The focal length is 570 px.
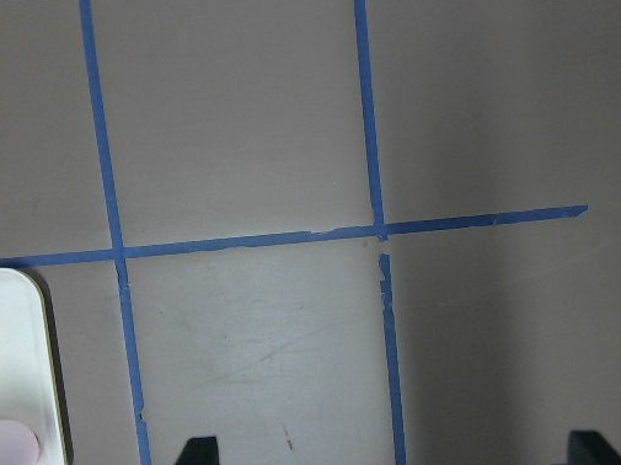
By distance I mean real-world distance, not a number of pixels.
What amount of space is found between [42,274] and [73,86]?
6.87 inches

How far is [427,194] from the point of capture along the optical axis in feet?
1.665

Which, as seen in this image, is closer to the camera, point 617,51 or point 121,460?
point 617,51

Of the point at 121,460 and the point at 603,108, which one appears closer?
the point at 603,108

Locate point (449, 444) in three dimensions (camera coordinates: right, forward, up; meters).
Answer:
(0.130, 0.526, -0.199)

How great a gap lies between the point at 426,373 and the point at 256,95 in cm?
29.7

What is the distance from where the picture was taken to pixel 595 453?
0.127 metres

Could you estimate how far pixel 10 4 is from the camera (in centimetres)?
52.4

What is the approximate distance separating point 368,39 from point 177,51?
0.553ft

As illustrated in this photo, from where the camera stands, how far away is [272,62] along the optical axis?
1.670 feet

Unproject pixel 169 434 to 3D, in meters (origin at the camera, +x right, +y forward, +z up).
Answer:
(-0.134, 0.548, -0.192)

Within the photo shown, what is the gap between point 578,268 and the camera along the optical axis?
0.501 meters

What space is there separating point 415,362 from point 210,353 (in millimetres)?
190

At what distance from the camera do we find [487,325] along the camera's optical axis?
0.513 m

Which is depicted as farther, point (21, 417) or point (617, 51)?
point (21, 417)

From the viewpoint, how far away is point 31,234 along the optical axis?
0.542 meters

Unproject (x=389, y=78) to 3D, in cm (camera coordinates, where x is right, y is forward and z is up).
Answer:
(6.9, 50.1, 13.6)

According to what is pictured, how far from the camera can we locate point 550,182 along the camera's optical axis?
1.630 ft

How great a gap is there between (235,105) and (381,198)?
155 mm

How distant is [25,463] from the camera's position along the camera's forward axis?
52.6 cm

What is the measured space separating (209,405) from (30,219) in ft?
0.781
